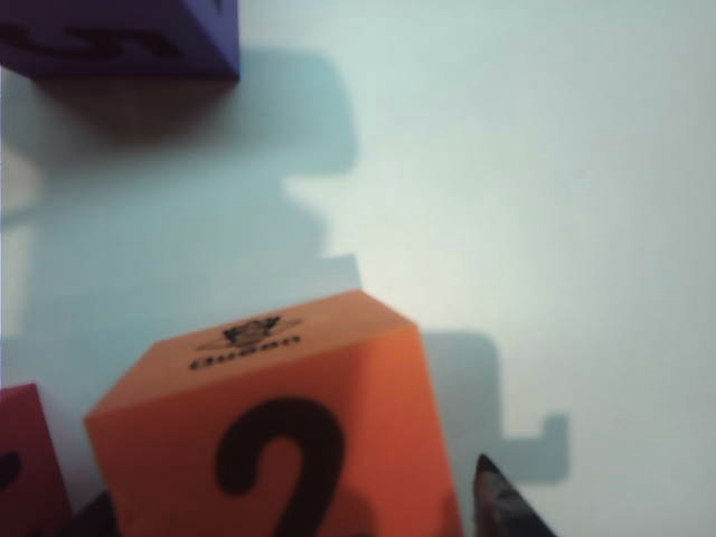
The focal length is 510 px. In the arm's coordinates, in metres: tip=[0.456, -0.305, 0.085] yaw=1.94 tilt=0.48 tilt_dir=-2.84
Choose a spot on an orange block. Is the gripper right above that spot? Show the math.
Orange block: at (286, 422)
Spot straight below the gripper: (318, 473)
Gap right in the picture ≈ -0.003 m
Gap up in the picture ≈ 0.017 m
Picture right, in the arm's axes = (cos(yaw), sin(yaw)) = (cos(1.94), sin(1.94)) = (-0.361, 0.933)
Picture up, in the arm's axes = (-sin(yaw), cos(yaw)) = (-0.933, -0.361)
Move = gap right × picture right + gap up × picture up = -0.003 × (-0.361, 0.933) + 0.017 × (-0.933, -0.361) = (-0.015, -0.009) m
New position = tip + move = (0.456, -0.305) + (-0.015, -0.009) = (0.441, -0.314) m
Length of the move = √((-0.015)² + (-0.009)²) = 0.017 m
Lined up (within 0.02 m)? 0.017 < 0.02, so yes
